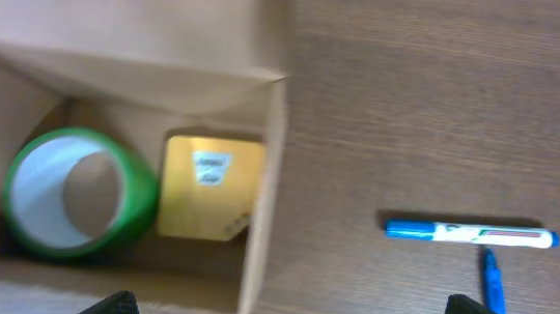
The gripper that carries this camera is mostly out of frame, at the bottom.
the white barcode label side-to-side offset from the gripper axis - 7cm left.
the blue pen at column 495, row 298 side-to-side offset from the gripper axis - 16cm right.
the white-blue marker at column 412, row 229 side-to-side offset from the gripper axis - 9cm right.
the green tape roll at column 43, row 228 side-to-side offset from the gripper axis - 18cm left.
axial distance tip to the green tape roll - 13cm.
